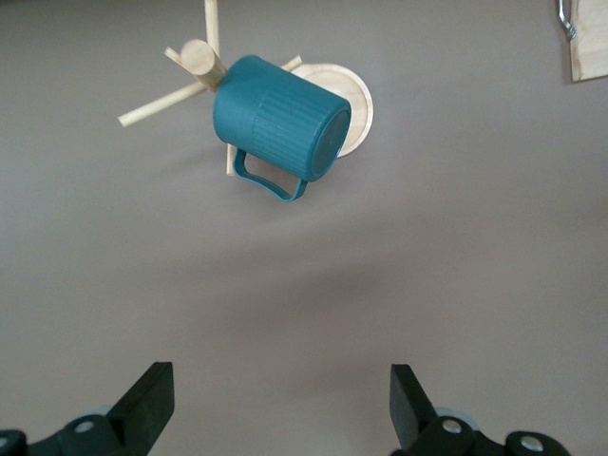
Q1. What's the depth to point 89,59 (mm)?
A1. About 530 mm

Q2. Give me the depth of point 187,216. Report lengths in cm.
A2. About 57.1 cm

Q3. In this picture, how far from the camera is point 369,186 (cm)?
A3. About 57.4 cm

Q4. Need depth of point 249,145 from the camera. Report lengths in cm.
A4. About 31.3 cm

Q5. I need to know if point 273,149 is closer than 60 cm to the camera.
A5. Yes

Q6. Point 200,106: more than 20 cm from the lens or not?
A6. Yes

